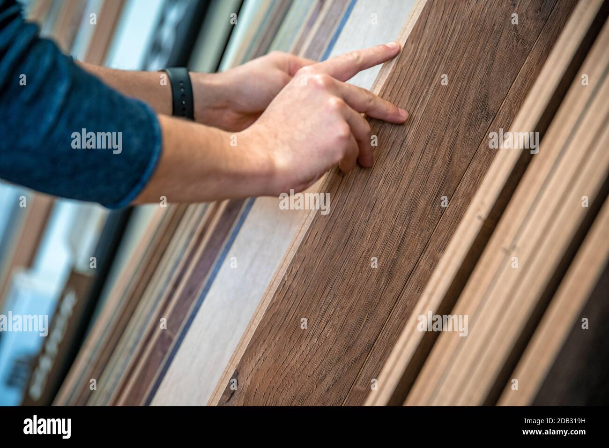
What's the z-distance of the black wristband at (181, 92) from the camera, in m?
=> The depth is 0.868 m.
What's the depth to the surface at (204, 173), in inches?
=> Maybe 25.4 in.
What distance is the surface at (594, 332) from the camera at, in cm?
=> 81.5 cm or so.
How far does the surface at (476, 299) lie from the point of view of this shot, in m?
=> I'd estimate 0.781 m.
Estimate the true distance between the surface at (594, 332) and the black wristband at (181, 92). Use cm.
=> 51.8 cm or so.
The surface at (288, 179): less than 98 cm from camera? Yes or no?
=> yes
